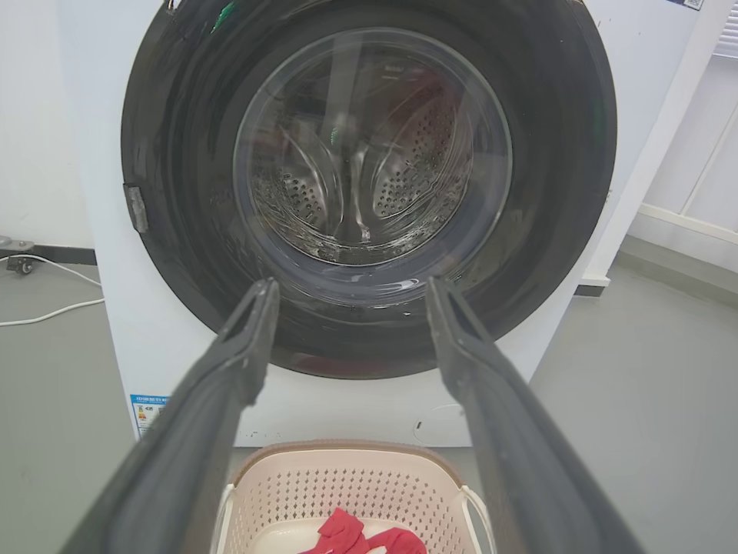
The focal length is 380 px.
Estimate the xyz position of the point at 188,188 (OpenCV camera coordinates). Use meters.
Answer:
(-0.181, -0.089, 0.371)

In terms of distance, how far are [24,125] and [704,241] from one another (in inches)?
88.73

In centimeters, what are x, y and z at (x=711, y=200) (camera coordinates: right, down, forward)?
(128.9, -28.8, 140.0)

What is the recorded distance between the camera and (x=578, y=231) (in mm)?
425

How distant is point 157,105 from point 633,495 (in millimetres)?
944

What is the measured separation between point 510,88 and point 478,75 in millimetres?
34

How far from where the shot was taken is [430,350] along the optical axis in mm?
489

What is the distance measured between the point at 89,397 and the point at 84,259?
52.6 cm

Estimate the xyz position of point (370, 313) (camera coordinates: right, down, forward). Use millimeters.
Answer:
(1, 47, 485)

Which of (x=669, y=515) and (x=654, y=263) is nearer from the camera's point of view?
(x=669, y=515)

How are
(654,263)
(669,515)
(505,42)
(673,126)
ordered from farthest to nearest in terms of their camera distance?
(654,263) > (673,126) > (669,515) > (505,42)

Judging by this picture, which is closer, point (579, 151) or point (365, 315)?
point (579, 151)

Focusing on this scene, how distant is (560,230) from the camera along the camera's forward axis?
1.396 feet

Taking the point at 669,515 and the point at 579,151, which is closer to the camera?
the point at 579,151

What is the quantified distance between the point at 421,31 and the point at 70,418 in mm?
803

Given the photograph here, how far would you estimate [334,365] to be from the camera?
0.490 m

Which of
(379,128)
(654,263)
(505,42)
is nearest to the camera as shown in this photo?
(505,42)

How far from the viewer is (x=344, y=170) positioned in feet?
1.494

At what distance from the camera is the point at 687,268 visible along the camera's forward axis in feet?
4.934

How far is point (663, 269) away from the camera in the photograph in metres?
1.544

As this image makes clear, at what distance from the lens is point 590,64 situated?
1.103 feet

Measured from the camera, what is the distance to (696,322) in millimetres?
1267

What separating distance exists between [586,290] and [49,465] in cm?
146.1
